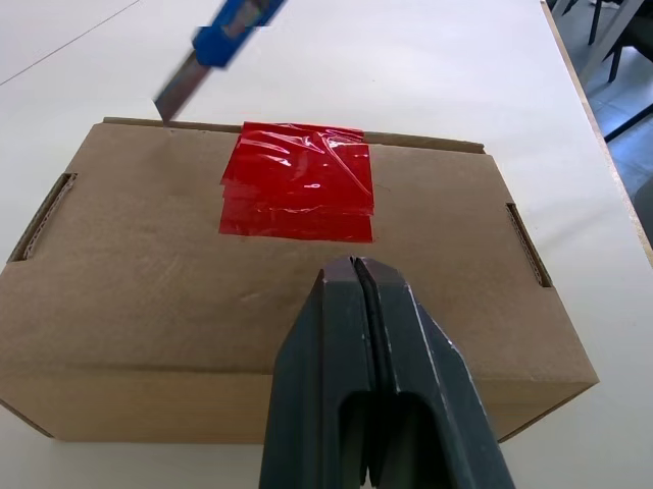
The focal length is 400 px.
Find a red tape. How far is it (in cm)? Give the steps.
Pixel: (299, 181)
Edge pixels: (222, 178), (371, 185)
Apparent span = √((371 - 222)² + (185 - 178)²) = 149 px
Physical span ≈ 5.1 cm
Depth = focal length · physical span / apparent span = 400 · 5.1 / 149 = 13.7 cm
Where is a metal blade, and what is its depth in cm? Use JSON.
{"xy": [176, 94], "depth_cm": 15.4}
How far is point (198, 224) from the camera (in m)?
0.121
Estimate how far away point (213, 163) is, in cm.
14.0
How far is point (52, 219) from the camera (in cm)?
11.8
